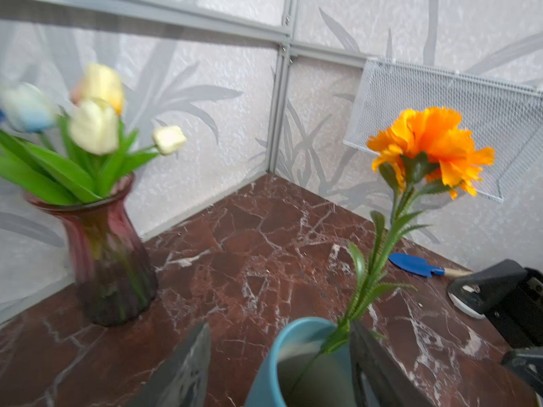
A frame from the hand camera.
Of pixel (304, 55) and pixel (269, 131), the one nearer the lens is pixel (304, 55).
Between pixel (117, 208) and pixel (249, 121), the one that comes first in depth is pixel (117, 208).
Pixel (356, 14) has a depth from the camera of 21.6 inches.
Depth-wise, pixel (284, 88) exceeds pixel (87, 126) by 20.6 inches.
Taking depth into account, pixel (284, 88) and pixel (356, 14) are 9.9 inches apart.
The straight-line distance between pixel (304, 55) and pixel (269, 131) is 9.5 inches.
